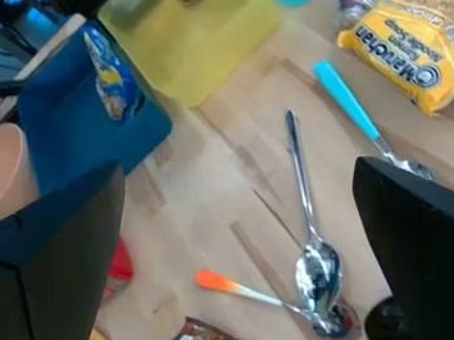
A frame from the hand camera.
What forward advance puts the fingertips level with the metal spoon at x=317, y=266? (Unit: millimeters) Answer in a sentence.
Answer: The approach-axis offset between the TCP and the metal spoon at x=317, y=266 is 187 mm.
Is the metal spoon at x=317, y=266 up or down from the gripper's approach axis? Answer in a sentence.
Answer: In the gripper frame, pointing straight at the metal spoon at x=317, y=266 requires the gripper to move down.
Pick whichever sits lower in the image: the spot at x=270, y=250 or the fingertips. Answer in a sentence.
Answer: In the image, the spot at x=270, y=250 appears lower than the fingertips.
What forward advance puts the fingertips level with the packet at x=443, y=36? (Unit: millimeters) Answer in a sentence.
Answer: The approach-axis offset between the TCP and the packet at x=443, y=36 is 264 mm.
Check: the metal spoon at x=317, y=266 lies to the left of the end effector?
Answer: no
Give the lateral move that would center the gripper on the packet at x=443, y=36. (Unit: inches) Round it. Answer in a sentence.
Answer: The TCP must translate sideways to align with the packet at x=443, y=36, by 8 in right.
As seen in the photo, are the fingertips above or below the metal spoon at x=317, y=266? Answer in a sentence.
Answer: In the photo, the fingertips are above the metal spoon at x=317, y=266.
